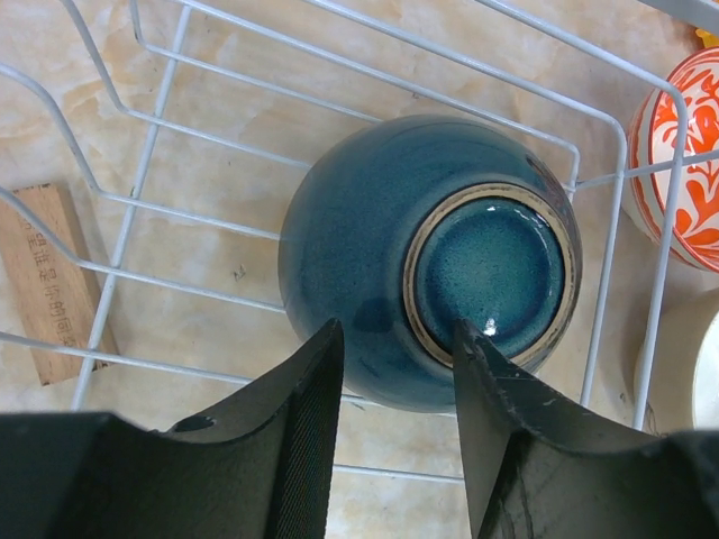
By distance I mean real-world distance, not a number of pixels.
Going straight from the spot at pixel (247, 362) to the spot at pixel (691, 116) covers 27.5 centimeters.
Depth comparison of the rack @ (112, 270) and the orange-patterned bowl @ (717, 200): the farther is the orange-patterned bowl.
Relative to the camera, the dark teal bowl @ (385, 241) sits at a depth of 14.5 centimeters.
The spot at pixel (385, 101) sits 24.4 centimeters from the camera.
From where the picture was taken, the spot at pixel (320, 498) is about 10.0 centimeters away.
